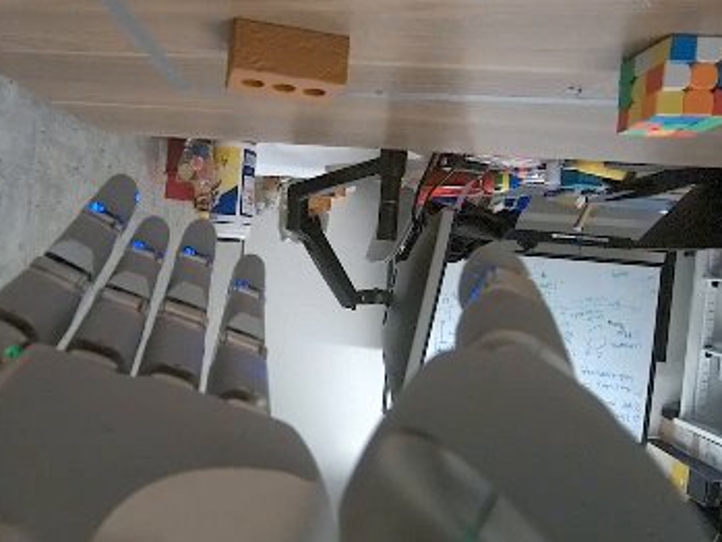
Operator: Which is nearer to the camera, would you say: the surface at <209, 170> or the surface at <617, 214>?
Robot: the surface at <209, 170>
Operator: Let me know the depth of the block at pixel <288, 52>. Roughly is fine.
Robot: about 0.37 meters
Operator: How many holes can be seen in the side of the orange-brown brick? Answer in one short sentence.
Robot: Three holes can be seen in the brick.
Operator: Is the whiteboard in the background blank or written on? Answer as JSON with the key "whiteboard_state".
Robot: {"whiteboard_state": "written on"}
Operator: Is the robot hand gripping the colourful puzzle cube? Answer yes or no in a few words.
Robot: No, it isn't.
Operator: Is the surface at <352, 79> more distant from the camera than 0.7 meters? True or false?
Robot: false
